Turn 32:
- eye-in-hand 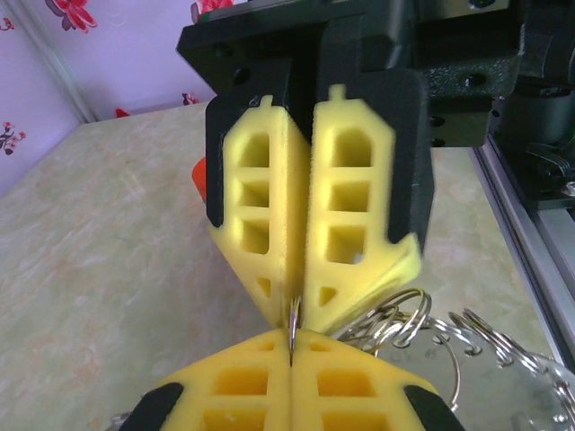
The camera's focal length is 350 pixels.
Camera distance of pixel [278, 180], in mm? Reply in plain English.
The camera sees pixel [278, 180] at a depth of 96 millimetres.

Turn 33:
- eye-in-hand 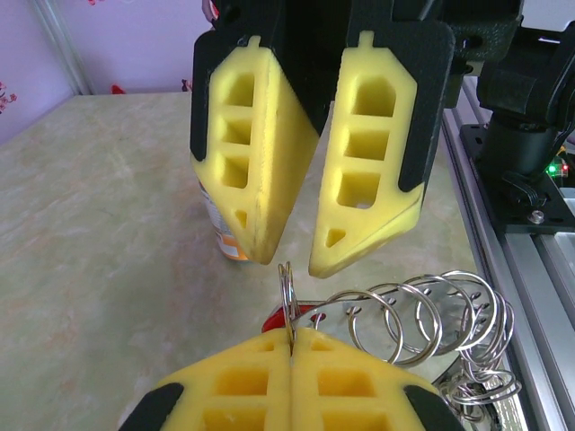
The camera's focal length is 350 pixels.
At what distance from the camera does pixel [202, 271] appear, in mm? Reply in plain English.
The range from the camera to pixel [202, 271] is 336 millimetres.

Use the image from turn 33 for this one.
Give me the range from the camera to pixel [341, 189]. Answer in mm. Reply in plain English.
The depth of pixel [341, 189] is 96 millimetres.

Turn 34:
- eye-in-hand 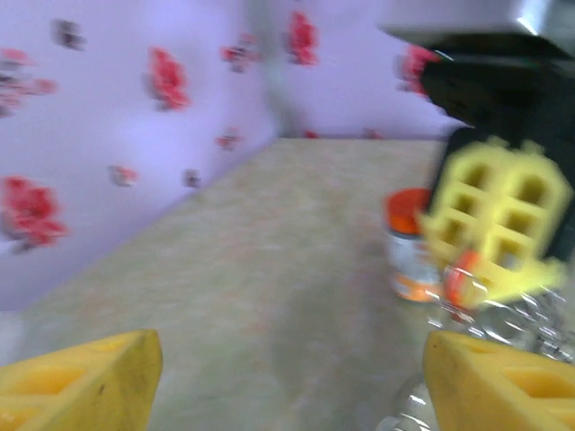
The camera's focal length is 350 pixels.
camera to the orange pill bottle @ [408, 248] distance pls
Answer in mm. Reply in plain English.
The image puts the orange pill bottle @ [408, 248] at a depth of 324 millimetres.

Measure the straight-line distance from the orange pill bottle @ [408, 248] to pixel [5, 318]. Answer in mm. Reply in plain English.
The segment joining the orange pill bottle @ [408, 248] and pixel [5, 318] has a length of 392 millimetres.

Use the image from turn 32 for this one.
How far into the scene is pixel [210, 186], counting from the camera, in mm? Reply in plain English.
Relative to the camera, pixel [210, 186] sits at a depth of 104 millimetres.

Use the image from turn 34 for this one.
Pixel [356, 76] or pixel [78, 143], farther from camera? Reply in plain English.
Between pixel [78, 143] and pixel [356, 76], the one that lies farther from the camera is pixel [356, 76].

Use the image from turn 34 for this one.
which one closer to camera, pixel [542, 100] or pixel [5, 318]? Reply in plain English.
Checking pixel [542, 100] against pixel [5, 318], the one with less depth is pixel [542, 100].

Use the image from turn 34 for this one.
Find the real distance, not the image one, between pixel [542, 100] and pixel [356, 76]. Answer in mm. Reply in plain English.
Taking depth into account, pixel [542, 100] and pixel [356, 76] are 705 millimetres apart.

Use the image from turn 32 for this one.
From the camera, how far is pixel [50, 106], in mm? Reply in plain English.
The distance between the lens and pixel [50, 106] is 710 millimetres.

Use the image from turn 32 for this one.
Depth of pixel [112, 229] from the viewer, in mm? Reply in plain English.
Pixel [112, 229] sits 436 millimetres from the camera.

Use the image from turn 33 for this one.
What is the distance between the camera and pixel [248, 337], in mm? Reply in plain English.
The image puts pixel [248, 337] at a depth of 279 millimetres.

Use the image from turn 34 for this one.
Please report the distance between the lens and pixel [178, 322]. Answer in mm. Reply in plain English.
The distance between the lens and pixel [178, 322] is 414 millimetres.

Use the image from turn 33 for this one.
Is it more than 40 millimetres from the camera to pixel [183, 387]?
Yes.

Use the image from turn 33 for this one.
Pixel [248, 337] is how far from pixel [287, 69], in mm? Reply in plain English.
Measured point to point, pixel [287, 69] and pixel [248, 337] are 223 millimetres apart.

